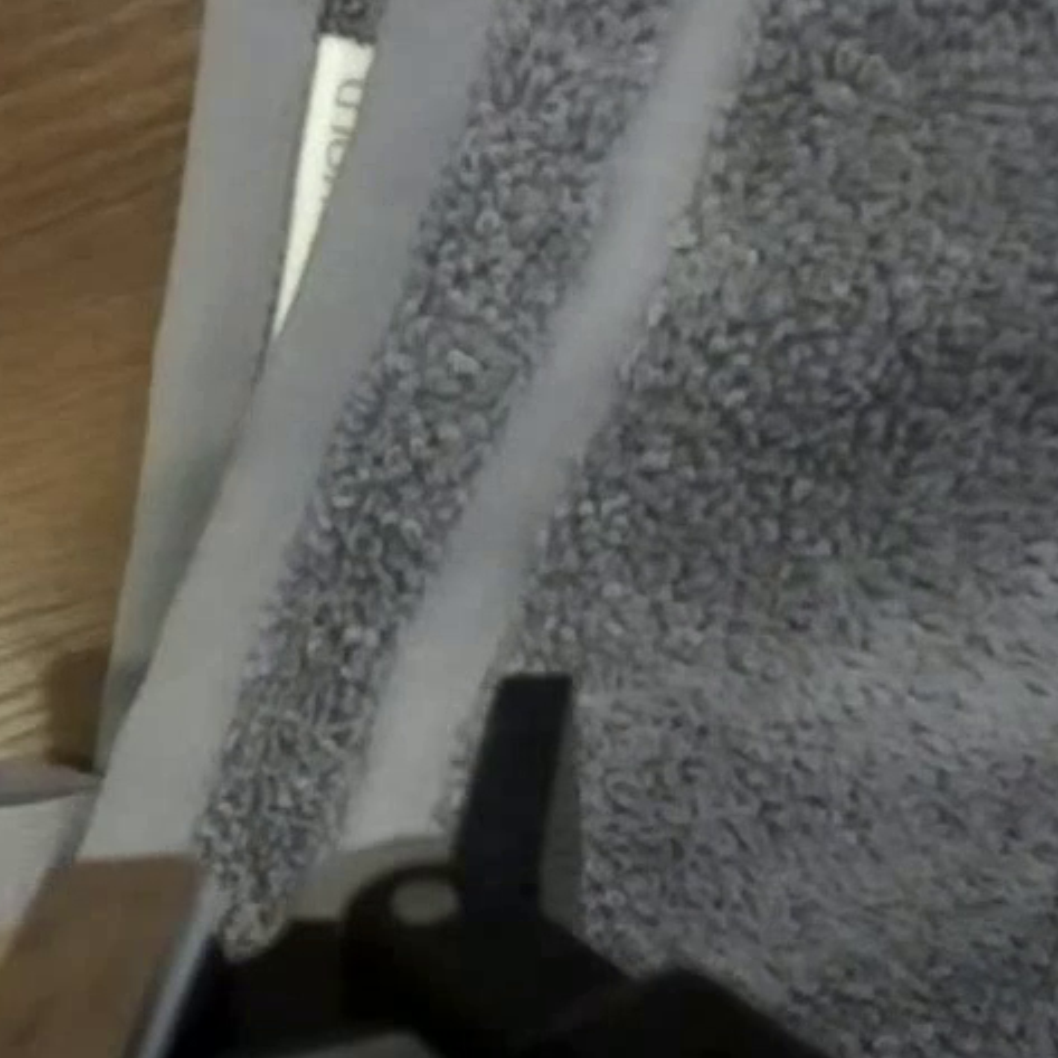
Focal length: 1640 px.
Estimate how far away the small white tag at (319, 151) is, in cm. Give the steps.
Real size ≈ 3.5 cm
Opposite edges: (275, 328), (347, 39)
Size in pixels = √((347 − 275)² + (328 − 39)²) = 298 px
Depth = focal length × real size / size in pixels = 1640 × 3.5 / 298 = 19.3 cm
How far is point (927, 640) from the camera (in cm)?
20.4
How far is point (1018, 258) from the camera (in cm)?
18.8
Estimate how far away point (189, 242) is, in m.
0.20
